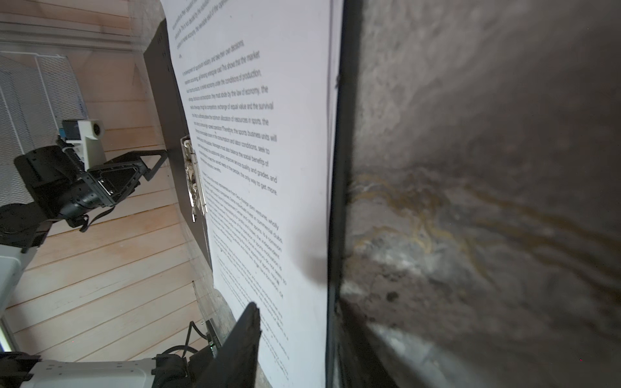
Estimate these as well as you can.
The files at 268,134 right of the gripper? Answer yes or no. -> No.
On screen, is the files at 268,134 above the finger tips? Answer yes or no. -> Yes.
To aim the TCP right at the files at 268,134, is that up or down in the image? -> Up.
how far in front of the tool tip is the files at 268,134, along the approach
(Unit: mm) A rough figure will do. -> 36 millimeters.
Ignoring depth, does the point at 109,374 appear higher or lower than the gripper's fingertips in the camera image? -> Lower.
